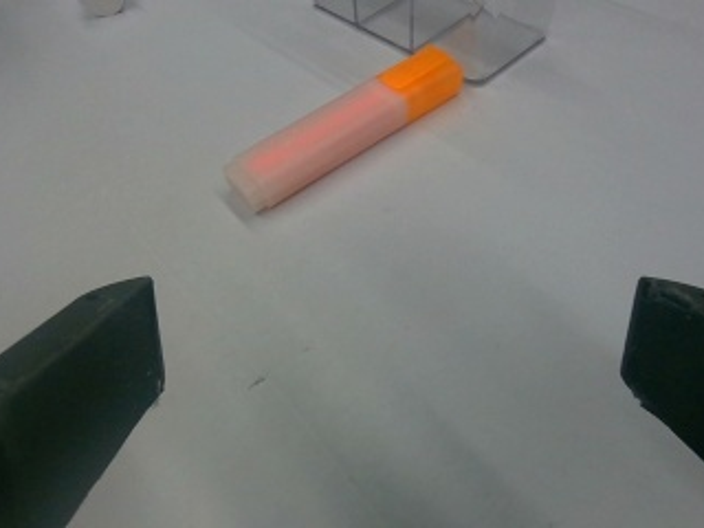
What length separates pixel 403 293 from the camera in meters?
0.17

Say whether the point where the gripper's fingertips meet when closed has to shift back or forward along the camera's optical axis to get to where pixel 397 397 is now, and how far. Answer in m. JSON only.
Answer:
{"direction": "forward", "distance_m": 0.035}

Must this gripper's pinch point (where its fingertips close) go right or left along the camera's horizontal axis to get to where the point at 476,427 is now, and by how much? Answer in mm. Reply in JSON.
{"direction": "right", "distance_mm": 28}

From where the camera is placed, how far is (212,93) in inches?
9.56

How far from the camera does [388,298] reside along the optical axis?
167mm

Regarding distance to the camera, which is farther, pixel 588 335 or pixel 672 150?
pixel 672 150

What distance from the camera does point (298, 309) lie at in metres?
0.17

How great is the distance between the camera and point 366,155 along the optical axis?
0.680ft

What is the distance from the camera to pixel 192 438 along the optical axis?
0.15 meters

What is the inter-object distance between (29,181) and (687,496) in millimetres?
274

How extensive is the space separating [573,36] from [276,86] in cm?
15.3

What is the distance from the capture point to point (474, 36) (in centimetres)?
24.7

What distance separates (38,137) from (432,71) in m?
0.20

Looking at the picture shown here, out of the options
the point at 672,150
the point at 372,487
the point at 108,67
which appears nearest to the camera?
the point at 372,487

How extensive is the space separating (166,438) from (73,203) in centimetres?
12.0

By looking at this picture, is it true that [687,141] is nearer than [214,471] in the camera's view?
No

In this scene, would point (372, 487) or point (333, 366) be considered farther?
point (333, 366)

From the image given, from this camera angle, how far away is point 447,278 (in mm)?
169

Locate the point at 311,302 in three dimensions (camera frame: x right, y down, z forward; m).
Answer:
(-0.014, 0.014, 0.169)

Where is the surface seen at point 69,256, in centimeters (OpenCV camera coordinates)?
(-11.4, -0.3, 19.1)

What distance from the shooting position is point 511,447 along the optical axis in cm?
13.6

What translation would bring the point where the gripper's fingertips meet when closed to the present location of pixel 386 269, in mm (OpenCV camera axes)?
(4, -4, 61)

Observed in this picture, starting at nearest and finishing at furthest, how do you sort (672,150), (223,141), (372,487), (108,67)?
1. (372,487)
2. (672,150)
3. (223,141)
4. (108,67)

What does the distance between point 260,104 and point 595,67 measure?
6.33 inches

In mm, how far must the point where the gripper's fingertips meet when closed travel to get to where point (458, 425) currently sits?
55

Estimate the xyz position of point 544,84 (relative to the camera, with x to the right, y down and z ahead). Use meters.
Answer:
(0.090, -0.084, 0.222)

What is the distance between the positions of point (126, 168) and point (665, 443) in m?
0.23
